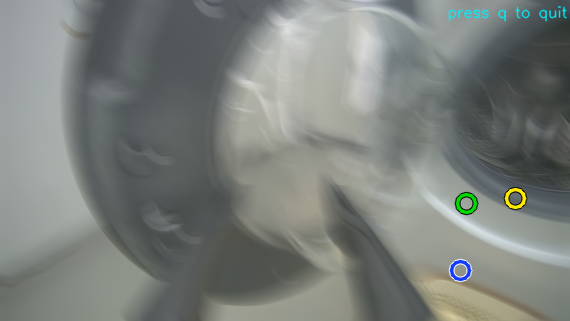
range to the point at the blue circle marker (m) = 0.45
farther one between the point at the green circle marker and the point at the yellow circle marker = point at the green circle marker
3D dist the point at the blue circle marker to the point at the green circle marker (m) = 0.16
